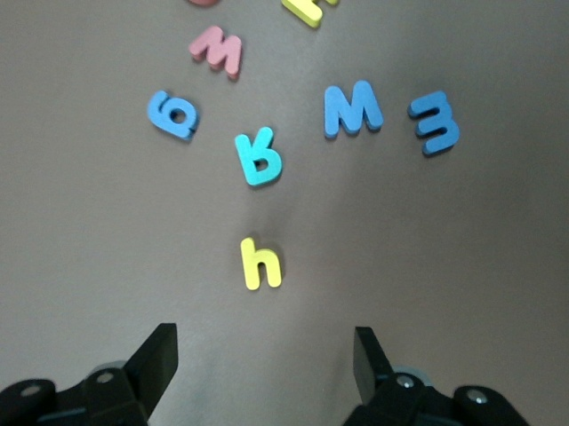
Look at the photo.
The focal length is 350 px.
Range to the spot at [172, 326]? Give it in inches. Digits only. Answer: 5.9
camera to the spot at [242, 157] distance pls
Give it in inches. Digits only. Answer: 8.9
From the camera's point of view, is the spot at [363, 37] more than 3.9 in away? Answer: yep
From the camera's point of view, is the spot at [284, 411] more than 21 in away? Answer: nope
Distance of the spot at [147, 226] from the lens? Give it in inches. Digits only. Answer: 9.2
